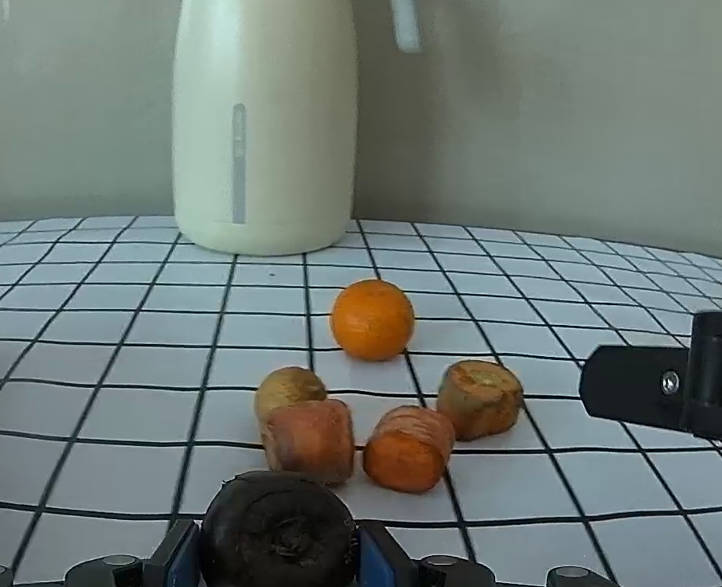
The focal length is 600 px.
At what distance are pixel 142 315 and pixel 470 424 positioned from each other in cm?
18.7

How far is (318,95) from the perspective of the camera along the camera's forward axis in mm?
379

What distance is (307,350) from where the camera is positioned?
0.937 feet

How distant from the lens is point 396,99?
507 mm

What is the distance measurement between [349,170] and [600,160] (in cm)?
27.2

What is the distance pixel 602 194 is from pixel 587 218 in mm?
29

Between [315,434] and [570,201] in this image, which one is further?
[570,201]

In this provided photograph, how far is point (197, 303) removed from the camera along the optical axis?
0.326 meters

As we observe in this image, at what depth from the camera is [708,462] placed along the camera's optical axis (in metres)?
0.226

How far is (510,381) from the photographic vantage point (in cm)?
23.1

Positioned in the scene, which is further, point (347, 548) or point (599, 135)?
point (599, 135)

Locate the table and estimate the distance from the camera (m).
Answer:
(557,502), 0.197 m

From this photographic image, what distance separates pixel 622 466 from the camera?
22.0 centimetres

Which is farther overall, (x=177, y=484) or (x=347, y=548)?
(x=177, y=484)

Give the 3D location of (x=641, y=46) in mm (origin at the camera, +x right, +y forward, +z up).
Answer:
(280, 506, 251)

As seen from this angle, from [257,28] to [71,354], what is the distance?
23.0 cm

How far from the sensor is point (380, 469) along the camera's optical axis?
190 millimetres

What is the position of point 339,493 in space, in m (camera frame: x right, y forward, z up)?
(-0.006, 0.190, -0.066)
